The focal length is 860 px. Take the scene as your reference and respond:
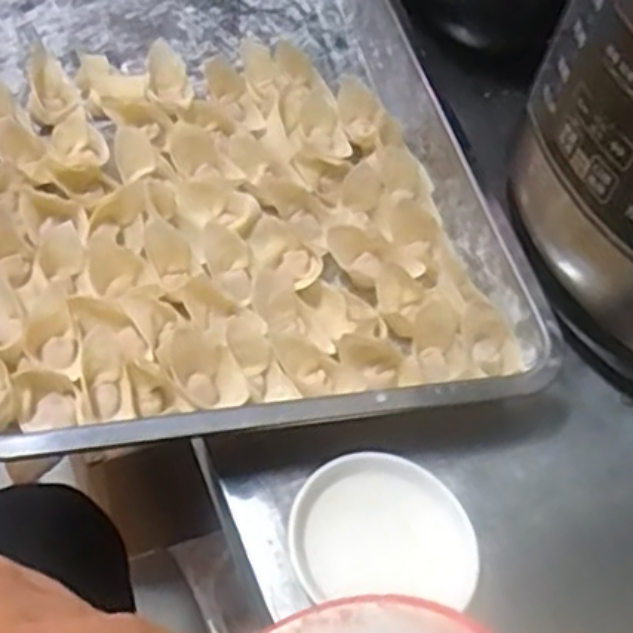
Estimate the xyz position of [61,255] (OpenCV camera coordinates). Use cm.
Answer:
(-14.9, -3.6, 49.0)

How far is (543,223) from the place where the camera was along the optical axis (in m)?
0.588

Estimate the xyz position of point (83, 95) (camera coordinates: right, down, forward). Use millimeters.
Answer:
(-165, -157, 589)

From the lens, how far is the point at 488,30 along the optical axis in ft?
2.085

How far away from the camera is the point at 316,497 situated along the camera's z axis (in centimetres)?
45.3

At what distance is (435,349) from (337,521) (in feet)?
0.385

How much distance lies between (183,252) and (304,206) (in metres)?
0.092

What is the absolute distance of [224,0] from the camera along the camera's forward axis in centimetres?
67.1

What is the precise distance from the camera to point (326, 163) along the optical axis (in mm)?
564

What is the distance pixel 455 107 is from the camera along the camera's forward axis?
68.7 centimetres

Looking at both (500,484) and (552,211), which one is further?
(552,211)

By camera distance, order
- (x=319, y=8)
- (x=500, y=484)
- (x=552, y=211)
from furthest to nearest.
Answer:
(x=319, y=8), (x=552, y=211), (x=500, y=484)

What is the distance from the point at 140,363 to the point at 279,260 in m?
0.122

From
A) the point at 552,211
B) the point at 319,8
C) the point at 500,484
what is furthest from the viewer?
the point at 319,8

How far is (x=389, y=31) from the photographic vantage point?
24.92 inches

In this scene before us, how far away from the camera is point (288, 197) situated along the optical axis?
1.804 ft

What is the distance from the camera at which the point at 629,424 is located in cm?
52.7

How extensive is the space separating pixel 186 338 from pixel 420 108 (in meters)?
0.252

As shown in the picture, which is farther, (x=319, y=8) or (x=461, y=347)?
(x=319, y=8)

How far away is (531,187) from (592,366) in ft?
0.409

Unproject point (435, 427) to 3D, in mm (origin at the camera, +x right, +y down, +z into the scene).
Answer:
(74, 69, 562)

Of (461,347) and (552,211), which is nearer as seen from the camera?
(461,347)

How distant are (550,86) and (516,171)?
12.6 cm
